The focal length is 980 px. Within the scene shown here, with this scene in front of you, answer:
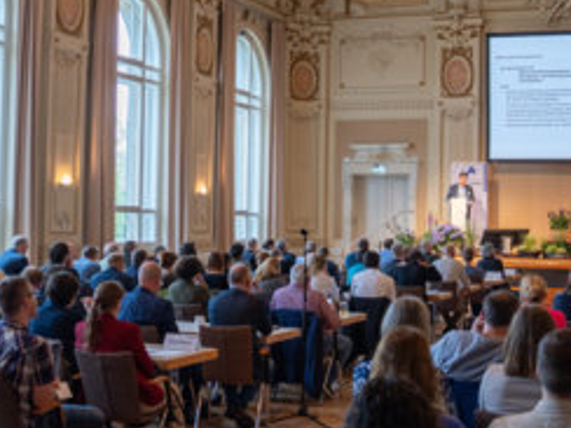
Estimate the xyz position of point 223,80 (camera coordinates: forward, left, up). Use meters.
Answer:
(15.96, 1.00, 2.18)

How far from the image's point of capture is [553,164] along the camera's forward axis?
1695 cm

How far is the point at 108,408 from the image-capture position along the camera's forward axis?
5454 millimetres

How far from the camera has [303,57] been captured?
1848cm

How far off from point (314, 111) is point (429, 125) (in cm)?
221

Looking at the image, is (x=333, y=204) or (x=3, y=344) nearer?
(x=3, y=344)

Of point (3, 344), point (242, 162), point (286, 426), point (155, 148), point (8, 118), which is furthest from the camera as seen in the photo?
point (242, 162)

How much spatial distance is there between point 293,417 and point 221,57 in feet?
30.6

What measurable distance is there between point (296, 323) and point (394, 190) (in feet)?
35.3

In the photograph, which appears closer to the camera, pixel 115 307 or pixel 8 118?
pixel 115 307

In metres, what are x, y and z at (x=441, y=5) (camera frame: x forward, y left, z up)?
(17.67, -2.85, 3.81)

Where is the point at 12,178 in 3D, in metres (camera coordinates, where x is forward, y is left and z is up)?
(11.25, 3.09, 0.41)

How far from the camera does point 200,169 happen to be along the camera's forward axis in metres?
15.2

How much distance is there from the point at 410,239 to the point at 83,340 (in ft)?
35.6

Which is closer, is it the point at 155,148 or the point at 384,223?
the point at 155,148

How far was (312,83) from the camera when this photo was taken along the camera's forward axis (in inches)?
728

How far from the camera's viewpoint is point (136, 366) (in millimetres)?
5460

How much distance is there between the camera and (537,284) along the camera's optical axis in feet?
19.6

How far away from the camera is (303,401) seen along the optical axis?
766 centimetres

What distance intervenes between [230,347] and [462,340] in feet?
7.04

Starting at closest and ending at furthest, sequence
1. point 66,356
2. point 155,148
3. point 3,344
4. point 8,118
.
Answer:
1. point 3,344
2. point 66,356
3. point 8,118
4. point 155,148

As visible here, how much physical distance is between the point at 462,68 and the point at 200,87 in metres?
5.11

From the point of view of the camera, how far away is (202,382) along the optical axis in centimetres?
725
